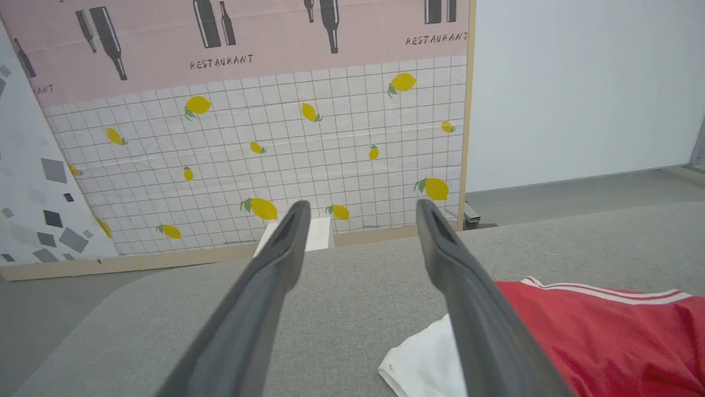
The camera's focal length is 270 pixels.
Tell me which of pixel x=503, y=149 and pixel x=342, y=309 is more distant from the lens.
pixel x=503, y=149
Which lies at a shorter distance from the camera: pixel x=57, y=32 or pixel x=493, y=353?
pixel x=493, y=353
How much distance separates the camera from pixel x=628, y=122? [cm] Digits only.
106.0
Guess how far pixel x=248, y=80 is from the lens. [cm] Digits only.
76.9
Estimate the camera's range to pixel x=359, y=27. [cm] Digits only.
73.0
